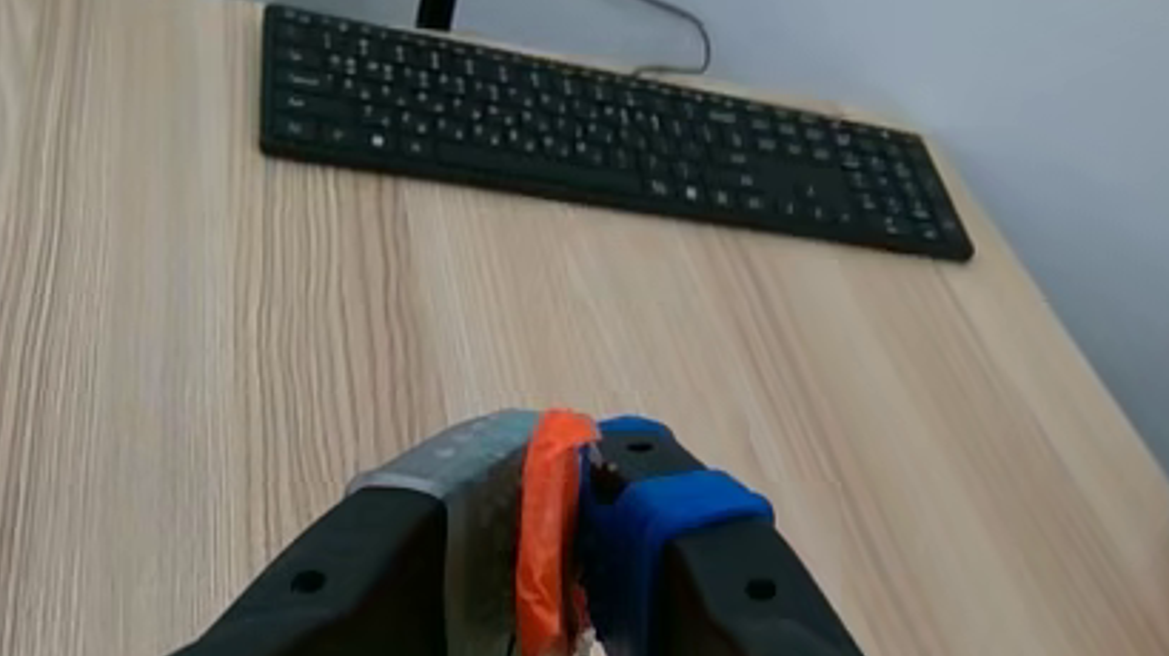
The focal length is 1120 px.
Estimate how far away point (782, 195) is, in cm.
64.5
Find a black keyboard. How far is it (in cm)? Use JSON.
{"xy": [603, 124], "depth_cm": 62.5}
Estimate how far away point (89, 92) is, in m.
0.517
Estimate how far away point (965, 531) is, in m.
0.518
